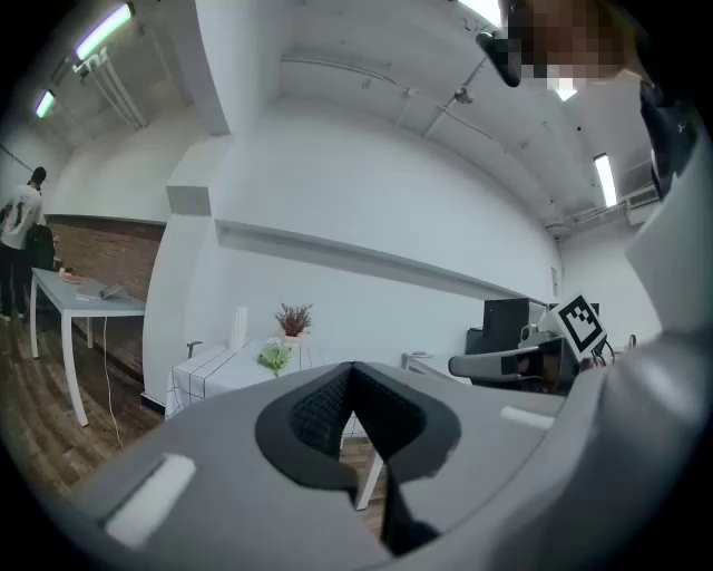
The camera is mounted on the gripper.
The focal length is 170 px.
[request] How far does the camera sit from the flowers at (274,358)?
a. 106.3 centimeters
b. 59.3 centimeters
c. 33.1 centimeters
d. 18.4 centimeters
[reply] b
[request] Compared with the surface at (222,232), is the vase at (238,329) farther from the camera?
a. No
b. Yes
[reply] a
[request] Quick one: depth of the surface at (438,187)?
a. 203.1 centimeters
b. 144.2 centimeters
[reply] b
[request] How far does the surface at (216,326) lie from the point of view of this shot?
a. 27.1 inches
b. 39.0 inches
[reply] b
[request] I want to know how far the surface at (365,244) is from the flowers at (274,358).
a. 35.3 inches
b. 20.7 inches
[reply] a
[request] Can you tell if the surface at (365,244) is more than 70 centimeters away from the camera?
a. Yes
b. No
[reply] a
